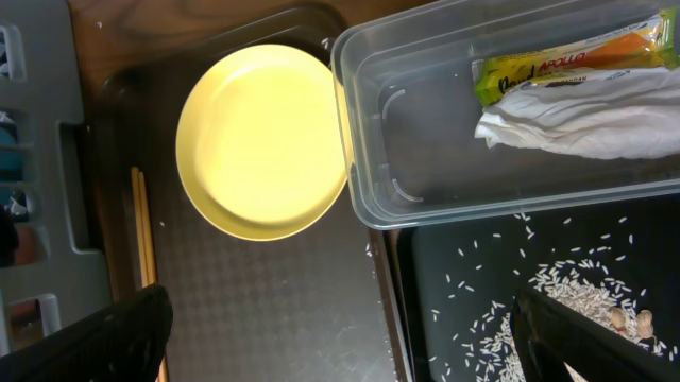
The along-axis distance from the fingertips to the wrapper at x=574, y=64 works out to 0.20 m.
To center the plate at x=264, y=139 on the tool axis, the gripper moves 0.07 m to the left and 0.03 m down.
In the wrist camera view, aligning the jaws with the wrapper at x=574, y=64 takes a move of 0.18 m to the right and 0.05 m up.
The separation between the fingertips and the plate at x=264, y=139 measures 0.27 m.
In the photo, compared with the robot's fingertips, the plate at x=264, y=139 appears higher.
